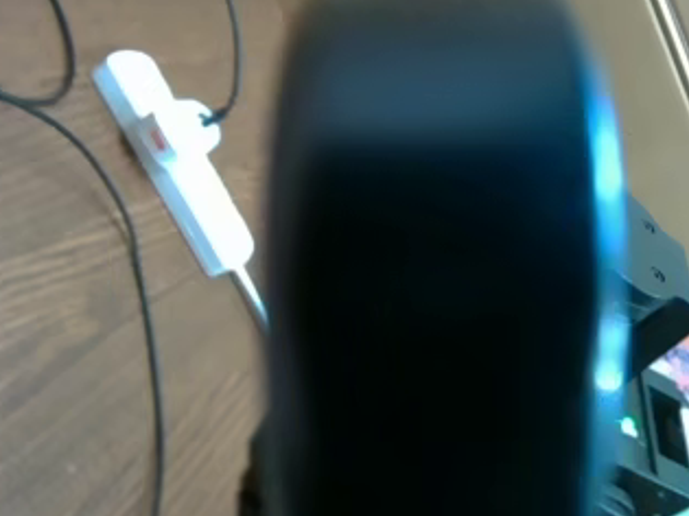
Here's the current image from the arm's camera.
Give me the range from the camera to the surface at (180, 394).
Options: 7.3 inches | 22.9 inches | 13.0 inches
22.9 inches
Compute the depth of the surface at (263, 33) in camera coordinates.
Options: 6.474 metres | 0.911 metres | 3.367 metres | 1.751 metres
0.911 metres
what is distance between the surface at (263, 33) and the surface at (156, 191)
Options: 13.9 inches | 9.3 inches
13.9 inches
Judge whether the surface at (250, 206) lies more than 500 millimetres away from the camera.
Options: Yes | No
Yes
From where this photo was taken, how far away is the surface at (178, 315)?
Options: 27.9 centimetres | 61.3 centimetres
61.3 centimetres
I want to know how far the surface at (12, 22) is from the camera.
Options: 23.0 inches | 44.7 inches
23.0 inches
